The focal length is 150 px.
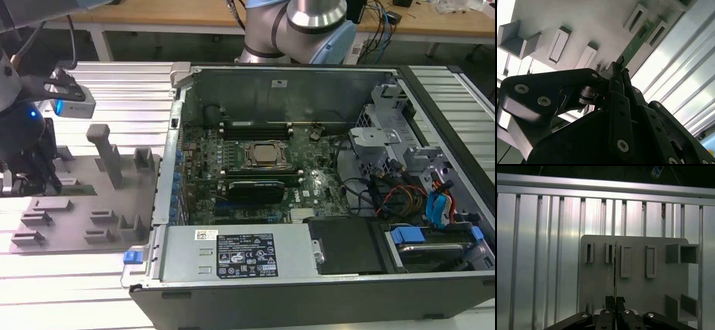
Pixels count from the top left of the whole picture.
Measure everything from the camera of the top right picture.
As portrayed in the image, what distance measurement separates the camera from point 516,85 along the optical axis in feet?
0.247

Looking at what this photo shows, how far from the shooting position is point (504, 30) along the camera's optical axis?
0.663ft

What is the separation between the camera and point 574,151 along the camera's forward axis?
62 mm

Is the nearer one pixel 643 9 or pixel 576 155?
pixel 576 155

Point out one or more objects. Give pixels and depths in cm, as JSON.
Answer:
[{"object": "thin green board", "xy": [637, 44], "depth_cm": 16.0}]

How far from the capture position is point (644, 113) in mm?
95

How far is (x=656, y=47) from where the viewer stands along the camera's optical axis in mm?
234

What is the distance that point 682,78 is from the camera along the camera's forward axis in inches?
10.18

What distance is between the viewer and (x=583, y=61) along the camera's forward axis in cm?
24.0

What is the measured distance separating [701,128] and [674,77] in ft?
0.471

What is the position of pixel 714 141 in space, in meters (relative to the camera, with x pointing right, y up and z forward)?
(0.208, -0.112, 0.283)

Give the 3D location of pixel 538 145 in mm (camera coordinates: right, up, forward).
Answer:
(-26, -24, 58)

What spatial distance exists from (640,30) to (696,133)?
10.96 inches

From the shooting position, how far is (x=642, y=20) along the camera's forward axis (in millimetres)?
209

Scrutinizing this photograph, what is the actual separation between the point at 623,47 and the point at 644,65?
5.1cm

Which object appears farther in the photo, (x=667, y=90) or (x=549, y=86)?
(x=667, y=90)

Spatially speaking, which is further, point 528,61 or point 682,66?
point 528,61

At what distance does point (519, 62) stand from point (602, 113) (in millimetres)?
245
